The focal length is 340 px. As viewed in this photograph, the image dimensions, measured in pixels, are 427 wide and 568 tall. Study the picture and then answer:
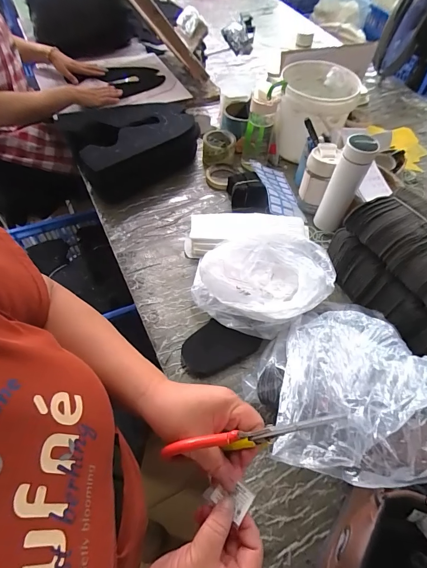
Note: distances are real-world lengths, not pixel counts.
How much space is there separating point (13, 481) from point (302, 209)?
814mm

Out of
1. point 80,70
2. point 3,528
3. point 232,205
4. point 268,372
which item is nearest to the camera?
point 3,528

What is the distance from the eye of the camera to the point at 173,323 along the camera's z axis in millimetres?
664

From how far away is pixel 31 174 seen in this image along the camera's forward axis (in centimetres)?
117.6

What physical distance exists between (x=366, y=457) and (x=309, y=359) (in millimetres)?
148

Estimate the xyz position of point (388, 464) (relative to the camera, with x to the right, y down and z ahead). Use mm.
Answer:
(188, 194, 362)

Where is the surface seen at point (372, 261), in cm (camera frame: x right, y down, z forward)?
(30.8, -4.3, 65.3)

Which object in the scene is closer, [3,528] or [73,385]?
[3,528]

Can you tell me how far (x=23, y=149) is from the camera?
1004mm

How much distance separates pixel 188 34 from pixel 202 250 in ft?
2.482

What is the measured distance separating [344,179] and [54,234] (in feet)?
2.786

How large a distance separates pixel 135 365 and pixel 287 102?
0.765m

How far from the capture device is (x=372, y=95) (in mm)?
1180

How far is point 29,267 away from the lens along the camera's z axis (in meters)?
0.366

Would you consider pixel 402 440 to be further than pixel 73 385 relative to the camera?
Yes

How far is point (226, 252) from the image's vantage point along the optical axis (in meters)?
0.667

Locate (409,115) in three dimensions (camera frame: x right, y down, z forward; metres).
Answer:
(0.652, -0.563, 1.124)

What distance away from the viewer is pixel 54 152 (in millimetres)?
1049

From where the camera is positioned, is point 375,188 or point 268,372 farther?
point 375,188

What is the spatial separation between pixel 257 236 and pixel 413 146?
69.8cm

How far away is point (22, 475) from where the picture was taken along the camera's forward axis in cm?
22.3

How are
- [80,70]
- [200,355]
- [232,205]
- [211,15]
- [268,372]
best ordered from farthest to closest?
[211,15] → [80,70] → [232,205] → [200,355] → [268,372]

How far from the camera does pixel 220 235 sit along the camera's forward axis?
29.11 inches
